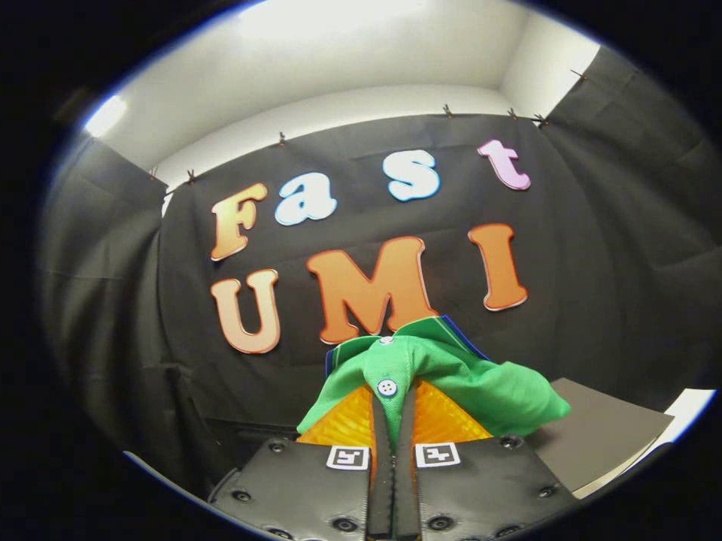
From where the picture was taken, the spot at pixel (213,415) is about 29.7 in away.
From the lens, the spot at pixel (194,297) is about 35.8 in away.
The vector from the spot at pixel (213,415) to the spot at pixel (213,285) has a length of 26.2 in.
